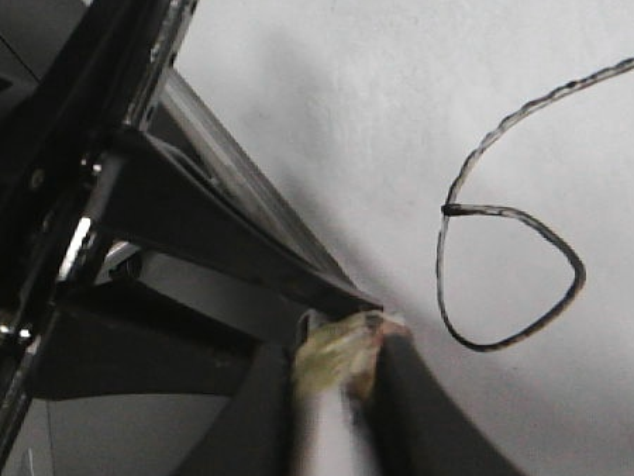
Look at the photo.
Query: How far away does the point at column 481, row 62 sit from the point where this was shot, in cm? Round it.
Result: Somewhere near 21 cm.
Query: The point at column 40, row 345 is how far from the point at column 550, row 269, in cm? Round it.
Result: About 14 cm.
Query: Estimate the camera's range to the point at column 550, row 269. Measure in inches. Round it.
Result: Roughly 8 in.
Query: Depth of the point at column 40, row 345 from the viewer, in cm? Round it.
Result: The depth is 15 cm.
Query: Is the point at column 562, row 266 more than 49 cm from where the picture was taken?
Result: no
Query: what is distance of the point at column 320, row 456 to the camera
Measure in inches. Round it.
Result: 3 in from the camera.
